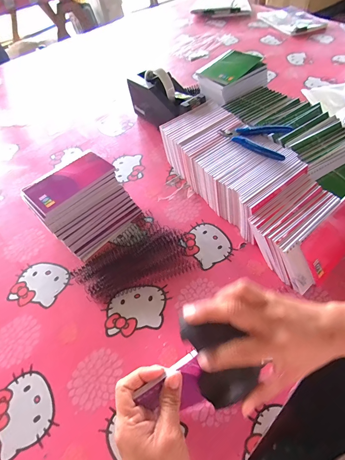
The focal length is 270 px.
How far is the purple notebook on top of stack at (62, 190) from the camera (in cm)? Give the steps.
Opposite edges: (31, 207), (105, 160)
True span ≈ 14.5 cm
Span in pixels = sqrt((105 - 31)^2 + (207 - 160)^2) = 88 px
Distance = focal length * true span / span in pixels = 270 * 14.5 / 88 = 44.5 cm
